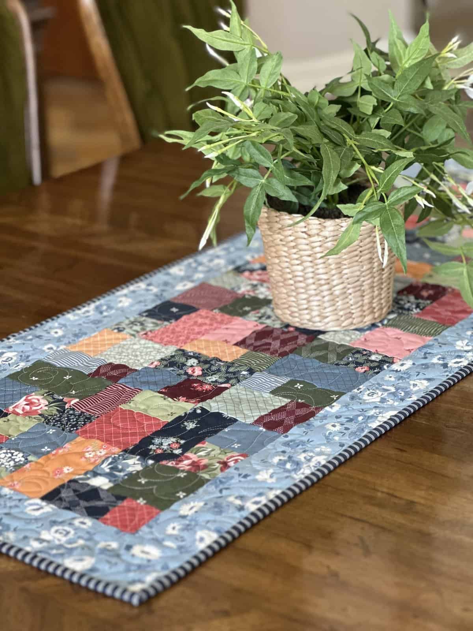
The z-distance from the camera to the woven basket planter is 1.5 m.
